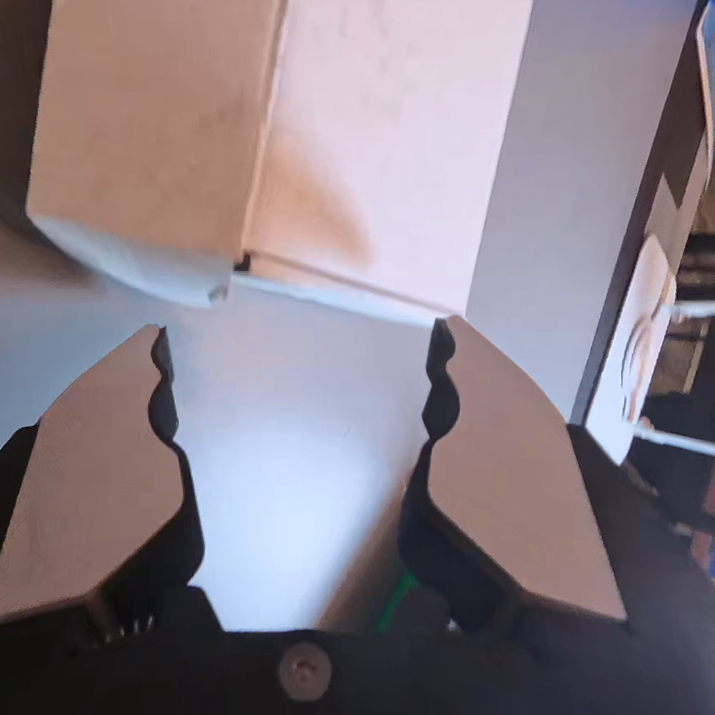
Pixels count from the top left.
Checking the spot at <484, 19> against the spot at <36, 183>, the one with less depth is the spot at <36, 183>.
The image puts the spot at <394, 522> at a depth of 27.7cm.
From the look of it, the spot at <336, 494> is 23.5cm from the camera.
Taking depth into account, the spot at <120, 591> and the spot at <151, 160> are 9.3cm apart.
In this photo, of the spot at <151, 160> and the spot at <120, 591>, the one closer to the camera is the spot at <120, 591>.
